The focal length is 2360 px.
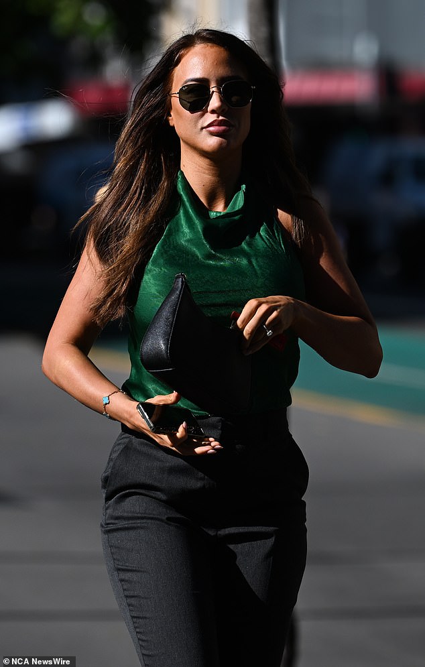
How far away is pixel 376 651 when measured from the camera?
9055 millimetres

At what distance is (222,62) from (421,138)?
50.1 m

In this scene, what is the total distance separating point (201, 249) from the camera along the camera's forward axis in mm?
5270

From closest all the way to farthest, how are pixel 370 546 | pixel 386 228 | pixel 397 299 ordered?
pixel 370 546 → pixel 397 299 → pixel 386 228

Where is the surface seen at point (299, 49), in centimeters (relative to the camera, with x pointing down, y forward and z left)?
(-756, 6287, -231)

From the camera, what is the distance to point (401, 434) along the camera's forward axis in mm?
17047

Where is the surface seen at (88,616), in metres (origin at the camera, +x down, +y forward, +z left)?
(1.18, 9.83, 0.51)

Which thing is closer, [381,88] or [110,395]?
[110,395]

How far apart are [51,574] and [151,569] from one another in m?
5.78

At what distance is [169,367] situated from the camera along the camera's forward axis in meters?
4.74

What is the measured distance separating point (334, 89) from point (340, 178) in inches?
558

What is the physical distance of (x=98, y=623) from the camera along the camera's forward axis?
31.7ft

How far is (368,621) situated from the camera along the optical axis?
9719 millimetres

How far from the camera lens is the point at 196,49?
5437 mm

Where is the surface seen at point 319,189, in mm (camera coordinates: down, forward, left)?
(-2636, 43219, -1955)

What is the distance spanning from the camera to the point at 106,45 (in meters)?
41.4

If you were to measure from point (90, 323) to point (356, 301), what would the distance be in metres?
0.63

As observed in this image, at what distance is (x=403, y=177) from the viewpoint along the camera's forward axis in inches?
1673

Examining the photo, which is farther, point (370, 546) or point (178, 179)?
point (370, 546)

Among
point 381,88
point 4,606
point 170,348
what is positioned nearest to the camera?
point 170,348

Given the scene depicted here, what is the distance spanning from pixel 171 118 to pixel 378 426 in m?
12.4

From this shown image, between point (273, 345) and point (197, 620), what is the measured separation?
613 mm

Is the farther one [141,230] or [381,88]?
[381,88]
